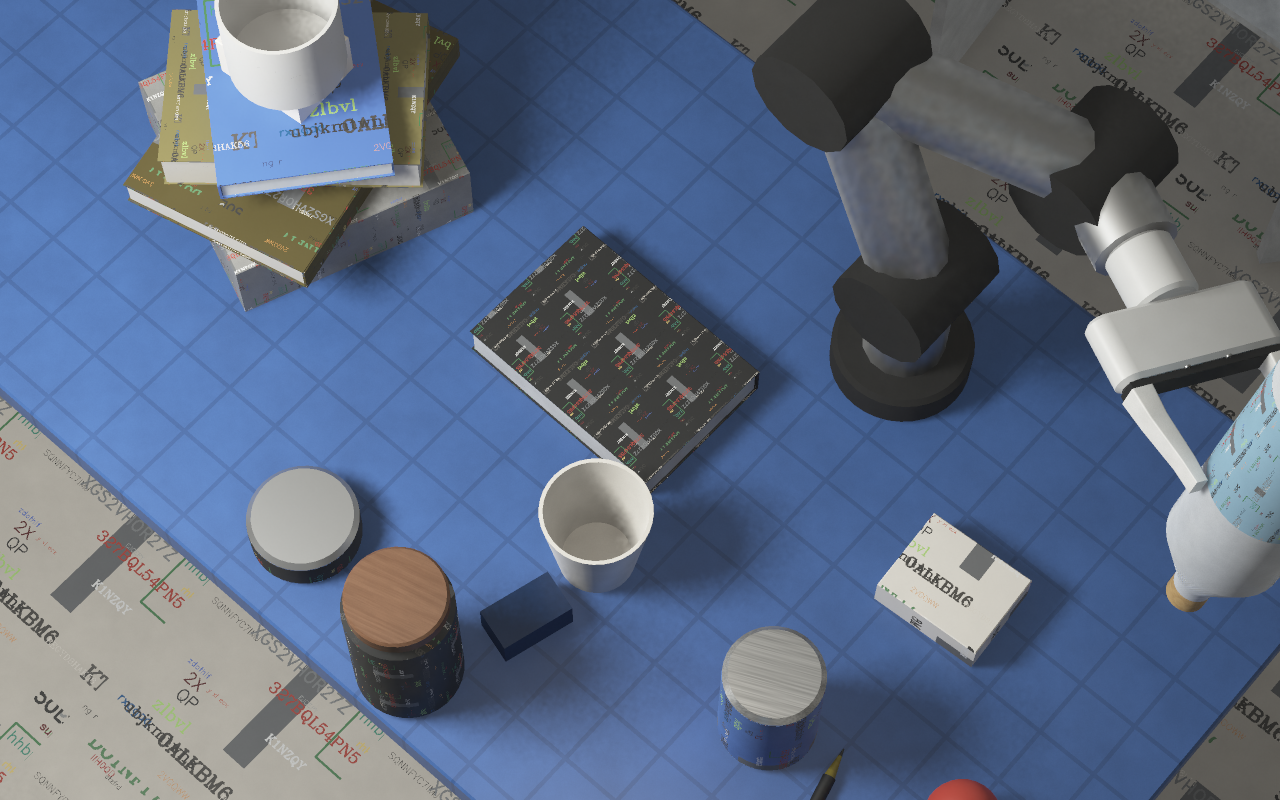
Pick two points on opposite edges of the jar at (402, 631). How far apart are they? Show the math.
Physical span ~ 7.9 cm
Edge pixels: (346, 640), (458, 624)
Span in the image = sqrt((458 - 346)**2 + (640 - 624)**2) = 113 px
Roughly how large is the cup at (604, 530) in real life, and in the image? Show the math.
Physical span ~ 9.4 cm
Edge pixels: (573, 463), (627, 578)
Span in the image = sqrt((627 - 573)**2 + (578 - 463)**2) = 127 px
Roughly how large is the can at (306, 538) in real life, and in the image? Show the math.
Physical span ~ 8.9 cm
Edge pixels: (292, 467), (315, 582)
Span in the image = sqrt((315 - 292)**2 + (582 - 467)**2) = 117 px
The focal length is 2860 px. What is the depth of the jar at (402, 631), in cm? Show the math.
Depth = focal length * physical span / span in the image = 2860 * 7.9 / 113 = 199.9 cm
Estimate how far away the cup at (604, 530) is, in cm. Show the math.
Depth = focal length * physical span / span in the image = 2860 * 9.4 / 127 = 211.7 cm
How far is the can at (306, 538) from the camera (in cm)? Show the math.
Depth = focal length * physical span / span in the image = 2860 * 8.9 / 117 = 217.6 cm
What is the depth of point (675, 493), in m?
2.177
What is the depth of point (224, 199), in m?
2.181
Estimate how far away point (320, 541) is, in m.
2.120
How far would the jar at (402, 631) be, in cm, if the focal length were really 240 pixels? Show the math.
Depth = focal length * physical span / span in the image = 240 * 7.9 / 113 = 16.8 cm
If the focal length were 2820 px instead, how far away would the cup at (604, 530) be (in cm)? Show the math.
Depth = focal length * physical span / span in the image = 2820 * 9.4 / 127 = 208.7 cm
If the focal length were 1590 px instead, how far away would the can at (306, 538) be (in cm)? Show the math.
Depth = focal length * physical span / span in the image = 1590 * 8.9 / 117 = 120.9 cm
